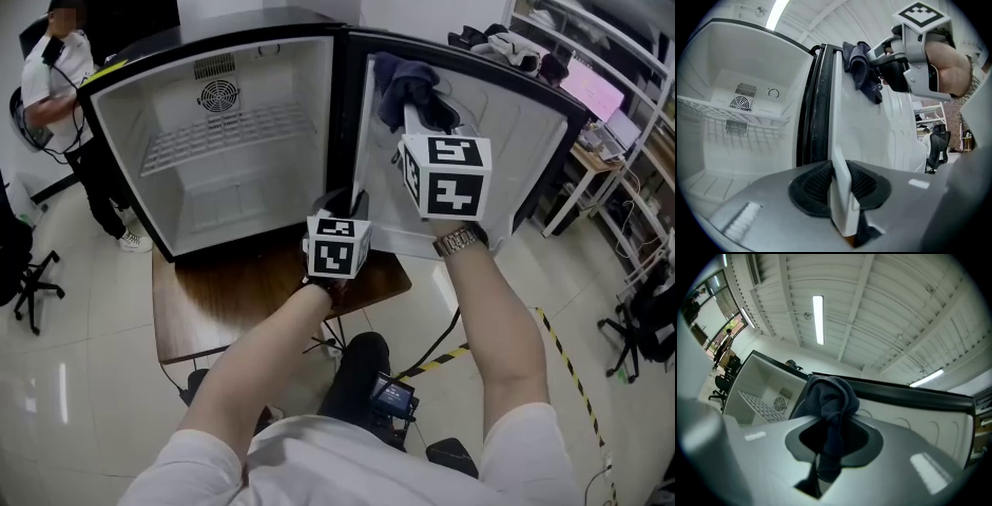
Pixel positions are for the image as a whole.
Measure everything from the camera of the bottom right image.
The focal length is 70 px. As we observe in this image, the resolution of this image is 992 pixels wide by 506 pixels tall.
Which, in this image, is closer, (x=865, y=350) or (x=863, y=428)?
(x=863, y=428)

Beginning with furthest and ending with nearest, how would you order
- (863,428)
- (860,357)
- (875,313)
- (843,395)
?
1. (860,357)
2. (875,313)
3. (843,395)
4. (863,428)

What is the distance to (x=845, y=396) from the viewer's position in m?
0.099

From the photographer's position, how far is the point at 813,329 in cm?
207.4

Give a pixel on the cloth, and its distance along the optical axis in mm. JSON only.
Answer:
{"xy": [829, 402], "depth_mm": 95}

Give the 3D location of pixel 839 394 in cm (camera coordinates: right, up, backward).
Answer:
(0.5, -2.5, -9.8)

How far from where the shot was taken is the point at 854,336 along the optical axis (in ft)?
5.780

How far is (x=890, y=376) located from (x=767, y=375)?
3.177 m

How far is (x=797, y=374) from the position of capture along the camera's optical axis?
0.232 metres

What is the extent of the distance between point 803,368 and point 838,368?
1228 millimetres

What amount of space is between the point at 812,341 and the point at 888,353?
253.0 cm

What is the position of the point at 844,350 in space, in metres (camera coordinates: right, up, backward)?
(0.302, 0.835, -2.341)

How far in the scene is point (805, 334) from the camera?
237.8 centimetres

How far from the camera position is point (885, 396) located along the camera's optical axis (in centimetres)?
9.5

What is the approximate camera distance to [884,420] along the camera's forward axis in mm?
86

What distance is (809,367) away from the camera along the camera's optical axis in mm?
2523

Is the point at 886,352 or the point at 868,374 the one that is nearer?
the point at 886,352

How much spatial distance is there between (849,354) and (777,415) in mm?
2452
